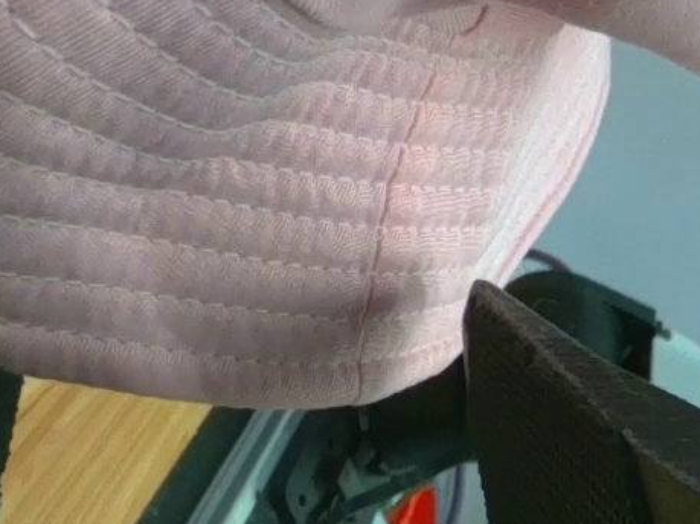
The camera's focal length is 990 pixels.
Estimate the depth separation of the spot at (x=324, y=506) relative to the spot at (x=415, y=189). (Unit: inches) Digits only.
14.0

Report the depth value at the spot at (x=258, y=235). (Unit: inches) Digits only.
4.7

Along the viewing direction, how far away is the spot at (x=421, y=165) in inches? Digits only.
5.2

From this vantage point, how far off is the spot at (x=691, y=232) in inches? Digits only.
31.4

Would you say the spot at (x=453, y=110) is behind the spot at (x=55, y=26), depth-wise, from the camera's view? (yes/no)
Yes

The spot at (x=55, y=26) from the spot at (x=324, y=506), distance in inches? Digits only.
16.7

